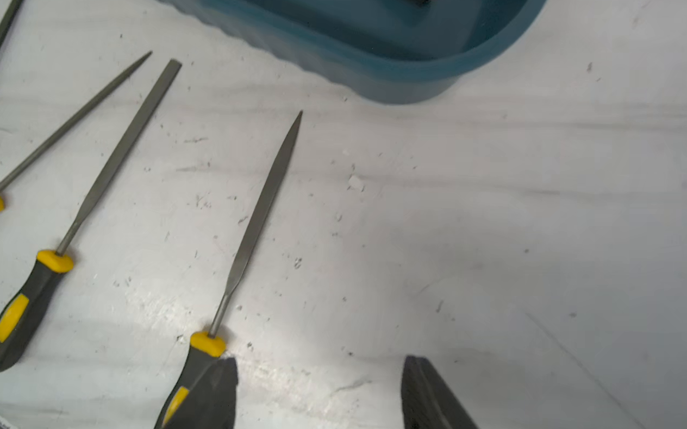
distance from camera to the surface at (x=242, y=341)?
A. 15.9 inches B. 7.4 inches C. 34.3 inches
B
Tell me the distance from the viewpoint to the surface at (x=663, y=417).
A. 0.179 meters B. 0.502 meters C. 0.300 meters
A
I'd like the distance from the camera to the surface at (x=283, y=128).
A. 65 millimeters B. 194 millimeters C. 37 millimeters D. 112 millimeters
B
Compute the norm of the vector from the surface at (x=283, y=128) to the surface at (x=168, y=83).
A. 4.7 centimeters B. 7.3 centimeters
B
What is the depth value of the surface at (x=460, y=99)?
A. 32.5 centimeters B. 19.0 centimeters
B
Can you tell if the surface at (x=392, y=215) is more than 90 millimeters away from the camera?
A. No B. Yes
B
